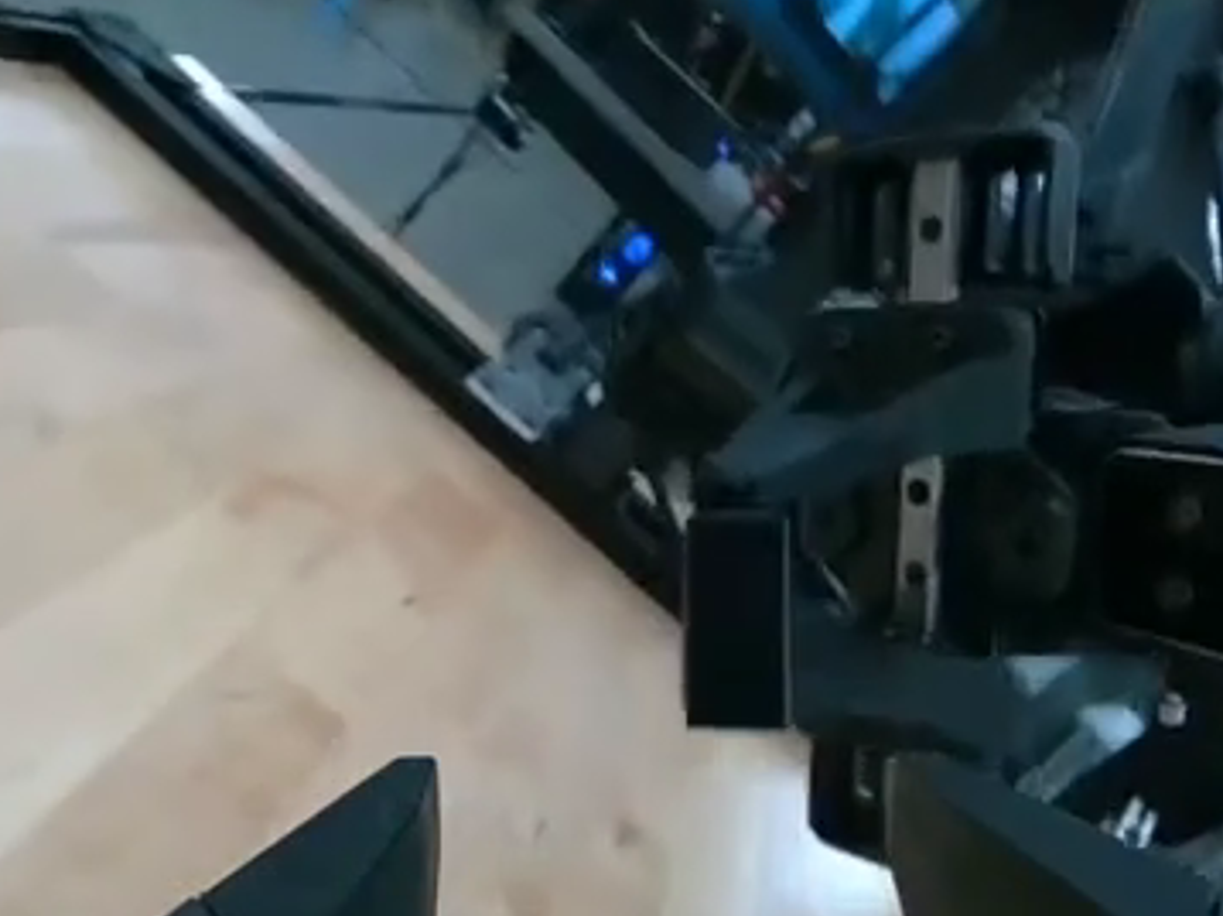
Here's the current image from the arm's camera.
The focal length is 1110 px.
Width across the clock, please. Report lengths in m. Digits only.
0.016
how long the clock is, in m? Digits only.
0.033
